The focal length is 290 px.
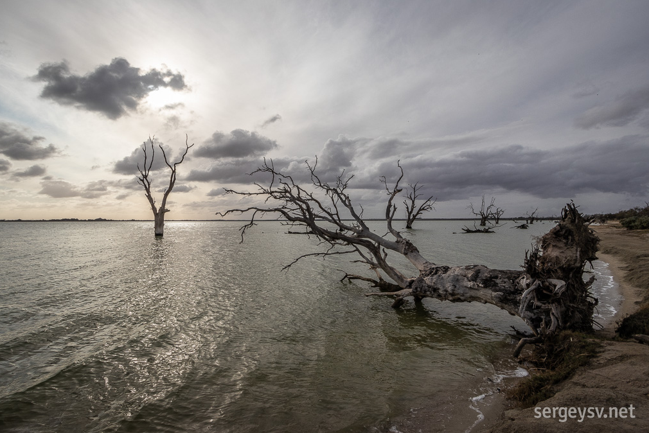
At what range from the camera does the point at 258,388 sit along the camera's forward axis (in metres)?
5.00

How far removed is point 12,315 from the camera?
26.7 feet

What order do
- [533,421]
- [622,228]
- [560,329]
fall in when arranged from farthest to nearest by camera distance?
[622,228], [560,329], [533,421]

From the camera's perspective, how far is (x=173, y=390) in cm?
488

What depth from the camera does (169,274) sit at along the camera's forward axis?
14797mm

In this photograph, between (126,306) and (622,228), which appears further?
(622,228)

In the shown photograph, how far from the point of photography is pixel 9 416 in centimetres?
419

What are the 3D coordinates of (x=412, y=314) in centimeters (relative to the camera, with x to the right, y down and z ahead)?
(283, 315, 936)

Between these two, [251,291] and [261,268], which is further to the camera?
[261,268]

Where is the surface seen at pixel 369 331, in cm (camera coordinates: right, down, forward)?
(119, 308, 782)

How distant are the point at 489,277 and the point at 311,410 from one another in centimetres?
558

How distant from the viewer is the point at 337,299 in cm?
1101

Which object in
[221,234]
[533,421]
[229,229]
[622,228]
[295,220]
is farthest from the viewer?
[229,229]

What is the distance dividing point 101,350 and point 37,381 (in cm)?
125

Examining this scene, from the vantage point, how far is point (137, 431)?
3.96m

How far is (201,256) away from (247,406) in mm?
18986

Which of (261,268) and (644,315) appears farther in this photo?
(261,268)

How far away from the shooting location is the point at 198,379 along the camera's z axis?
523cm

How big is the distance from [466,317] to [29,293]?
14.9 m

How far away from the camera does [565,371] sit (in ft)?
14.2

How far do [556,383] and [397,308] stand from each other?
19.1ft

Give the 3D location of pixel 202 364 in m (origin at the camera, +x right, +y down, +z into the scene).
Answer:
(-2.43, 2.96, 5.79)

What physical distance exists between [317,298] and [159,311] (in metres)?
5.23
